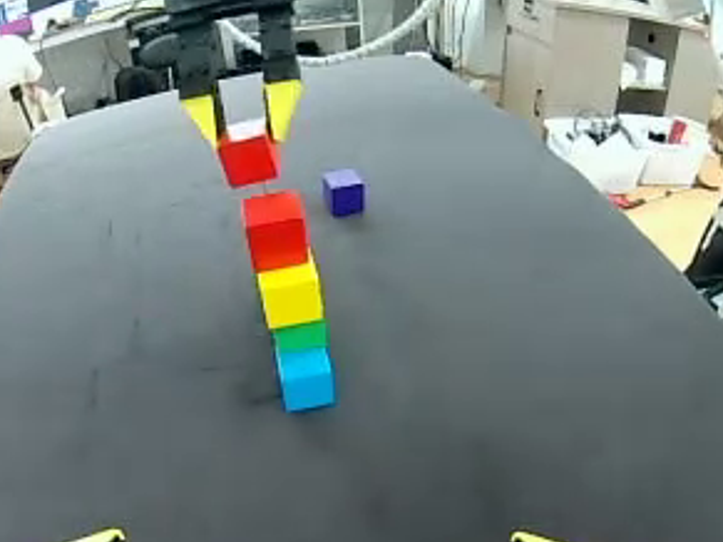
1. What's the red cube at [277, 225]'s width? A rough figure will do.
3 cm
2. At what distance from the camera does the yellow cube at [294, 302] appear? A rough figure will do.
28 cm
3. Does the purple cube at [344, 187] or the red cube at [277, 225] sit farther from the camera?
The purple cube
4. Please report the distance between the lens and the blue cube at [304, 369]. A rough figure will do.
31 cm
